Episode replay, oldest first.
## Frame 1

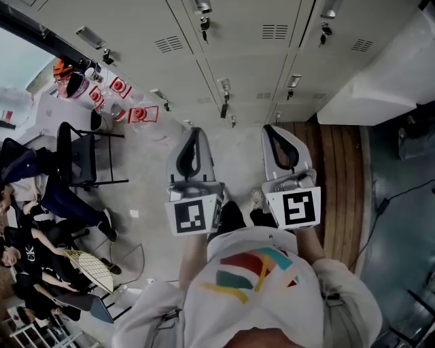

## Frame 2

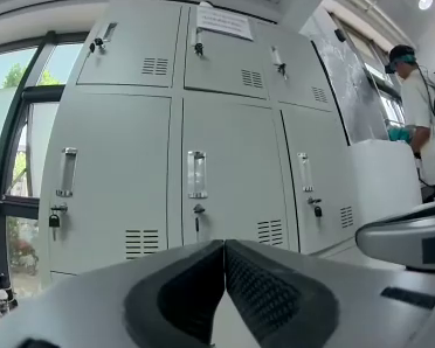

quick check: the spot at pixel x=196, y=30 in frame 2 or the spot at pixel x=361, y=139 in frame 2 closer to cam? The spot at pixel x=196, y=30 in frame 2
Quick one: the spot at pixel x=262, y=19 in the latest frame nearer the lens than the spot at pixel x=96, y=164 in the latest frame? No
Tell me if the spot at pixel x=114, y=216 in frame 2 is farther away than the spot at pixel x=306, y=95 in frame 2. No
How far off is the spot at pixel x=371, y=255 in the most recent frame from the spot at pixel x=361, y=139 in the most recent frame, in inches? 27.0 in
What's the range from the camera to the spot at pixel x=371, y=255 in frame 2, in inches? 4.1 in
